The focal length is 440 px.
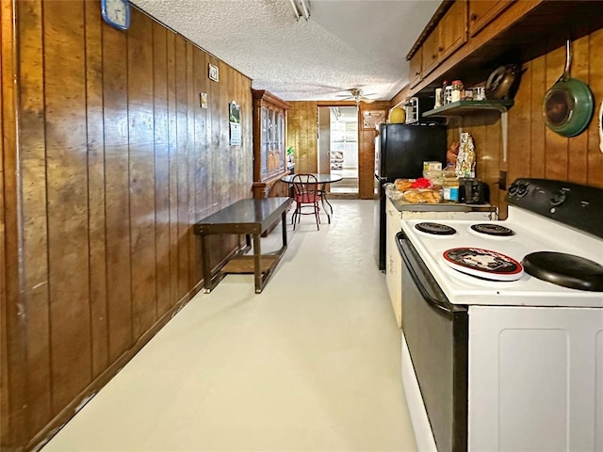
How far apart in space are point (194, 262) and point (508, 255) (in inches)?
111

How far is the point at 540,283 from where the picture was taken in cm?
120

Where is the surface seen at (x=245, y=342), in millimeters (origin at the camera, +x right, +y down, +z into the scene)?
(-361, 748, 2818)

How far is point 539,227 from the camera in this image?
184 cm

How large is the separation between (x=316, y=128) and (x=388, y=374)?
8.19 metres

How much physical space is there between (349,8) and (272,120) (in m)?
4.20

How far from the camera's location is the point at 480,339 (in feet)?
3.74

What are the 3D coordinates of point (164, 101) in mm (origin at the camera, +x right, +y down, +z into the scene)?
(-958, -872, 3062)

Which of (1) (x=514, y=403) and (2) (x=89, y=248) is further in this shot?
(2) (x=89, y=248)

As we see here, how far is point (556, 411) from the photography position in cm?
114

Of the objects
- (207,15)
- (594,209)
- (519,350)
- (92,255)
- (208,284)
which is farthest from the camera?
(208,284)

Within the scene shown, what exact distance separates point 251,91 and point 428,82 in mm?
2974

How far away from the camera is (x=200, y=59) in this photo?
12.5ft

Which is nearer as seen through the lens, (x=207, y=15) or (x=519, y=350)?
(x=519, y=350)

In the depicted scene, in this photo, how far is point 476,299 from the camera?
114 cm

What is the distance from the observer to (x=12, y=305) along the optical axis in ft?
5.57

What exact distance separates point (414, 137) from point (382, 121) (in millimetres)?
5919

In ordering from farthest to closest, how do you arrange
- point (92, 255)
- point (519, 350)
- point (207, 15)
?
point (207, 15) > point (92, 255) > point (519, 350)

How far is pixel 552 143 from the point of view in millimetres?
1859

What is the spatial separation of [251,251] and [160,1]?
324cm

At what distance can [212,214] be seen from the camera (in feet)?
13.8

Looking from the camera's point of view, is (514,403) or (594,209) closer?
(514,403)

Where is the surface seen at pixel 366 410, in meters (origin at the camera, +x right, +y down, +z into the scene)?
(0.30, 0.87, 2.06)
